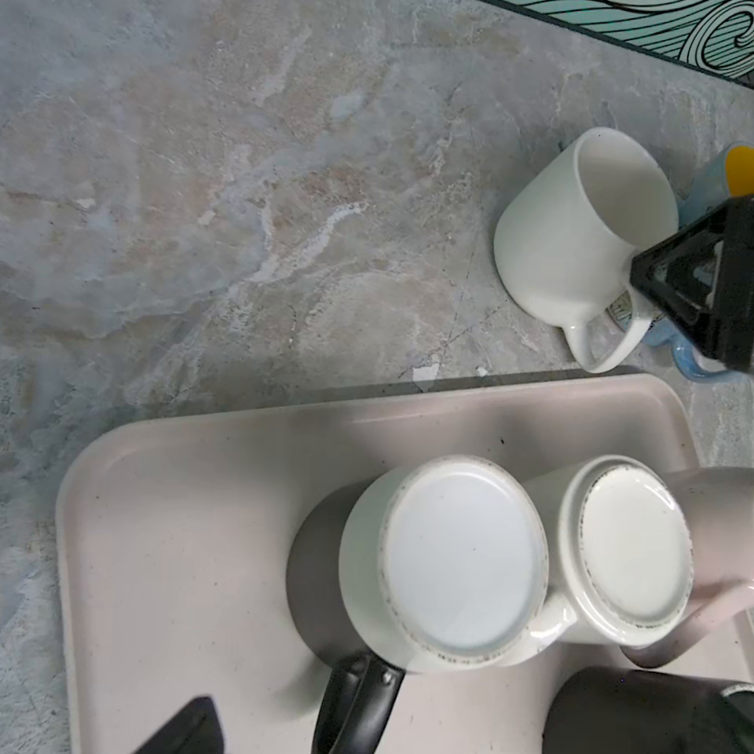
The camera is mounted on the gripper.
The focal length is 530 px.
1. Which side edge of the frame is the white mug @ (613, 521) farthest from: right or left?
left
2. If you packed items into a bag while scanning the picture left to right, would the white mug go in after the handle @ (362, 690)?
yes
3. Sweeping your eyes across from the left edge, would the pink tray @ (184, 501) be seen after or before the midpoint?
before
